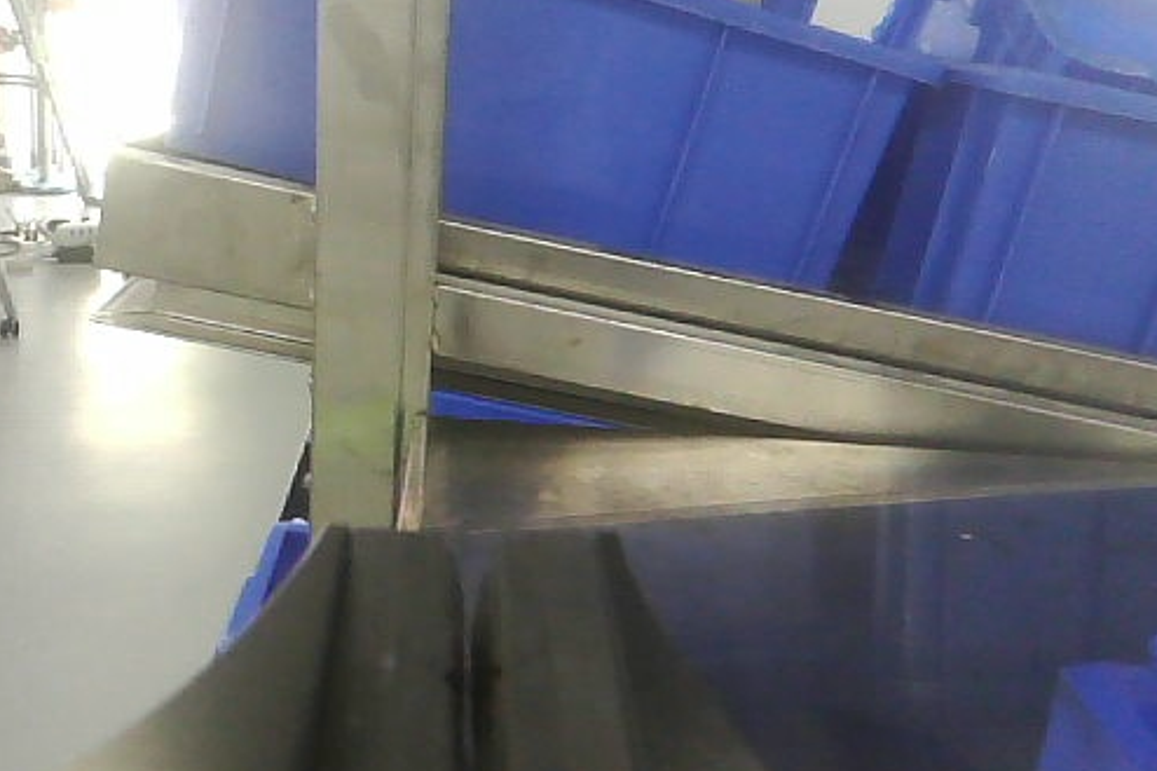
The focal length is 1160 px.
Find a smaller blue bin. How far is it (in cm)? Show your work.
Position in the image: (1050, 202)
Edges: (1030, 332), (1082, 82)
Span in pixels = √((1082 − 1030)² + (332 − 82)²) = 255 px
Actual span ≈ 14.8 cm
Distance = focal length × actual span ÷ span in pixels = 1160 × 14.8 ÷ 255 = 67.3 cm
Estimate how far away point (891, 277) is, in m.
0.759
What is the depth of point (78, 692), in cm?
158.6
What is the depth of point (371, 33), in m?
0.576
